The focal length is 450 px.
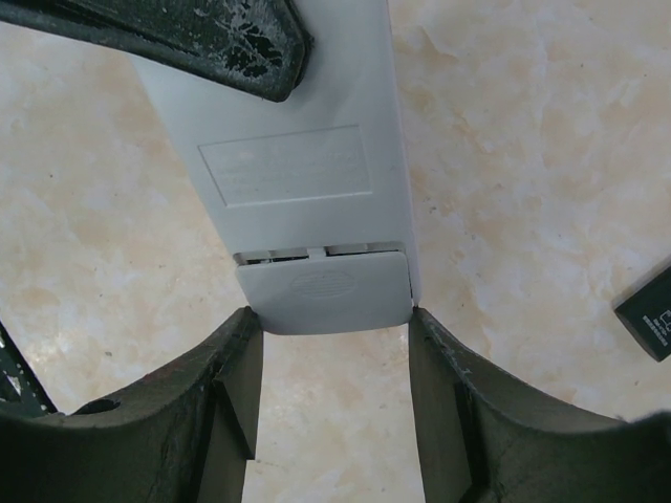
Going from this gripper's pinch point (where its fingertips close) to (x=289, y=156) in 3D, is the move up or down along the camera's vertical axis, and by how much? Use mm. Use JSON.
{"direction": "up", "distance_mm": 43}

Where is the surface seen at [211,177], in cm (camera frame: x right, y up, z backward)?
(-3.0, 1.8, -10.9)

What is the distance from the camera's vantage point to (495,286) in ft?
0.854

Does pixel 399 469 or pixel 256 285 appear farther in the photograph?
pixel 399 469

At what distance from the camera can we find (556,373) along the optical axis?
26.4 cm

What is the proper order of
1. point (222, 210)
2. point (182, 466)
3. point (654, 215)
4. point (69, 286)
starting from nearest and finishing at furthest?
point (182, 466) < point (222, 210) < point (654, 215) < point (69, 286)

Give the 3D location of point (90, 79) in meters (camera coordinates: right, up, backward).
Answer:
(-0.140, 0.098, -0.261)

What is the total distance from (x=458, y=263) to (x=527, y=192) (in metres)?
0.056

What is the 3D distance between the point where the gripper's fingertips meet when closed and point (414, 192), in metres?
0.129

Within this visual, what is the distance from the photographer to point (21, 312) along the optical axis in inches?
11.06

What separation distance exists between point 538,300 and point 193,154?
0.222 m

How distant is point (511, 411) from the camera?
0.223 ft

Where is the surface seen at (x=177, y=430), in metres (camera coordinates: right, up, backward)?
(-0.023, -0.026, -0.066)

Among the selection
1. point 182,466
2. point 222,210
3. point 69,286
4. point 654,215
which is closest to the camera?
point 182,466

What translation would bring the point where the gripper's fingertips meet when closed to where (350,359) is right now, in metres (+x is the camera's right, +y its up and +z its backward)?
(0.009, -0.043, -0.122)

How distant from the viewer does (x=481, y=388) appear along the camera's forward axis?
82 mm

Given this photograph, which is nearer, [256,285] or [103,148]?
[256,285]

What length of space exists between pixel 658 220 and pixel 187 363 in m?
0.267

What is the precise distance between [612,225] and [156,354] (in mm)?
279

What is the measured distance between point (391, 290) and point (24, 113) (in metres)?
0.256

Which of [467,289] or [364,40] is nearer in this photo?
[364,40]

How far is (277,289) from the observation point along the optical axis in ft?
0.431

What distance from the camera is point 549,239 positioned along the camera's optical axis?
255 mm

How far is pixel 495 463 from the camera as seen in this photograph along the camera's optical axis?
6.0 centimetres

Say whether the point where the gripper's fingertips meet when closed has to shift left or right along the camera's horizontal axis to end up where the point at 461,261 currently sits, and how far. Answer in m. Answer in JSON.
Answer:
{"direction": "right", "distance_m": 0.073}

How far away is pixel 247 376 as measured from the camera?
0.365 ft

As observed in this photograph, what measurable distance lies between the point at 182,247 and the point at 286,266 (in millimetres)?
163
